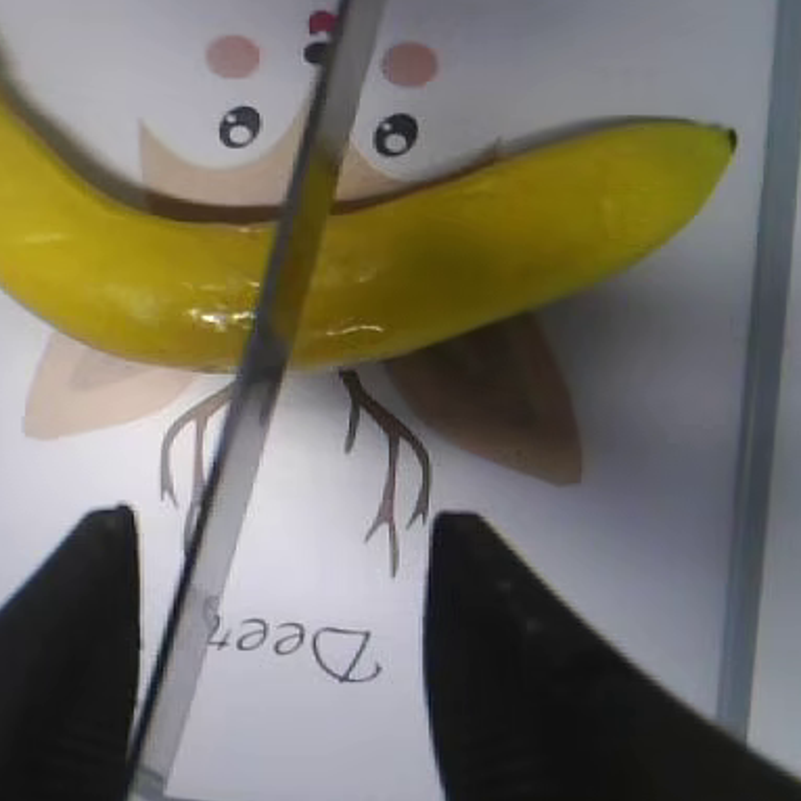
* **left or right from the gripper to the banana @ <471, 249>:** Right
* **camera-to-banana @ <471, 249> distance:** 219 mm
